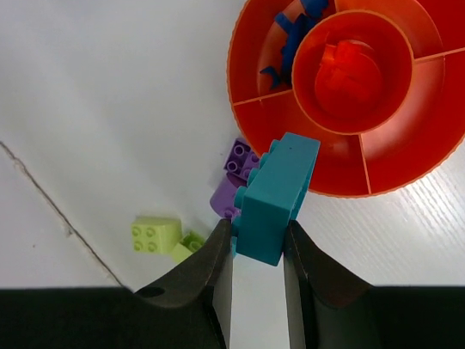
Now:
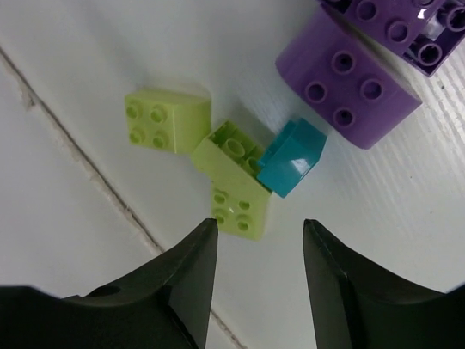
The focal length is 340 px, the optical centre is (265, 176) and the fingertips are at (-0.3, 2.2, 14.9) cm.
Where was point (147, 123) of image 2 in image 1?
[144, 238]
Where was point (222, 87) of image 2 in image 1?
[186, 212]
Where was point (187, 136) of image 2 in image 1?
[168, 242]
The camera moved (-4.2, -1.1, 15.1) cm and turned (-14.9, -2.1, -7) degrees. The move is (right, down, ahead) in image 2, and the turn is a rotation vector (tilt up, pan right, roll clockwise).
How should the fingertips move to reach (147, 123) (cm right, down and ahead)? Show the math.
In image 1: (144, 238)
Lens distortion: small
Corrected for the turn = (144, 238) rotated by (14.9, 2.1, 7) degrees = (158, 135)
Shift in y = 135 - 123 = 12 px
Pixels from centre = 135 - 176 = -41 px
Depth = (focal length × move down - pixels from centre × move ahead) / shift = (340 × (-1.1) - (-41) × 15.1) / 12 = (-374 - (-619.1)) / 12 = 245.1 / 12 = 20.4 cm
Right of the camera = (x - centre x) × depth / focal length = (147 - 265) × 20.4 / 340 = -7.1 cm
Down from the camera = (y - centre y) × depth / focal length = (123 - 176) × 20.4 / 340 = -3.2 cm
Offset = (right, down, depth) - fingertips = (-7.1, -3.2, 20.4) - (-0.3, 2.2, 14.9) = (-6.8, -5.4, 5.5) cm
Would the fingertips close on that exact spot? no
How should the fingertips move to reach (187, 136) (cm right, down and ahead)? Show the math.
In image 1: (168, 242)
Lens distortion: small
Corrected for the turn = (168, 242) rotated by (14.9, 2.1, 7) degrees = (181, 141)
Shift in x = 181 - 187 = -6 px, too small to triangulate
Depth ≈ 20.1 cm
Right of the camera = (x - centre x) × depth / focal length = (187 - 265) × 20.1 / 340 = -4.6 cm
Down from the camera = (y - centre y) × depth / focal length = (136 - 176) × 20.1 / 340 = -2.4 cm
Offset = (right, down, depth) - fingertips = (-4.6, -2.4, 20.1) - (-0.3, 2.2, 14.9) = (-4.3, -4.6, 5.2) cm
Would the fingertips close on that exact spot? no
